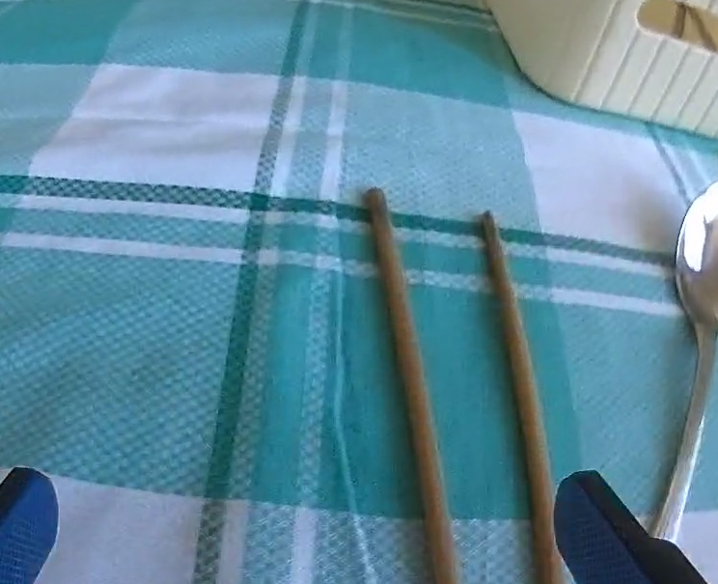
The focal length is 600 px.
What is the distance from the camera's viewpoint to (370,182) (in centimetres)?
20.2

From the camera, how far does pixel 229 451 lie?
14.0 cm

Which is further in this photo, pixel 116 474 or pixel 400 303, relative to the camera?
pixel 400 303

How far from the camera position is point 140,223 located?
0.177 m

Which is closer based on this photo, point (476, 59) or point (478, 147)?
point (478, 147)

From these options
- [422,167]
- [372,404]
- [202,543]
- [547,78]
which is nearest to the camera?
[202,543]

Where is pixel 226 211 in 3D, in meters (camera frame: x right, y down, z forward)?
(-0.042, -0.026, 0.185)

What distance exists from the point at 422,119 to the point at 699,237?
118mm

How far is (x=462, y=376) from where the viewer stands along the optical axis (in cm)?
16.4

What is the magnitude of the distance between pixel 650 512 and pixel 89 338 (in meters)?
0.166

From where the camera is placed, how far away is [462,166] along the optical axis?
21.5 cm

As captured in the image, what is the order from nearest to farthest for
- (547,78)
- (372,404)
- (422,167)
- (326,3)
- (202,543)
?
1. (202,543)
2. (372,404)
3. (422,167)
4. (547,78)
5. (326,3)

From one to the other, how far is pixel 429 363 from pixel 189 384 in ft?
0.216

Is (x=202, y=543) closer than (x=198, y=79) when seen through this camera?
Yes

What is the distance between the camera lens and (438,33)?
276 millimetres

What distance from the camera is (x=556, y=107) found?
0.837 feet

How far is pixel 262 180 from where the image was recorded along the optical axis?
7.67 inches

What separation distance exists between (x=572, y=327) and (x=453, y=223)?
0.053m

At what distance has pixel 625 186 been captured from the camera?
22.9 centimetres

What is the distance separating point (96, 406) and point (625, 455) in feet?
0.483

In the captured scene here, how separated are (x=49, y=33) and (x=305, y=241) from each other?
17.6cm

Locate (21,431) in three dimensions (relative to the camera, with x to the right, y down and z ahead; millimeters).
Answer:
(-85, 35, 132)

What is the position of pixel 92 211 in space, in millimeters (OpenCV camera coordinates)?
(-85, -26, 176)
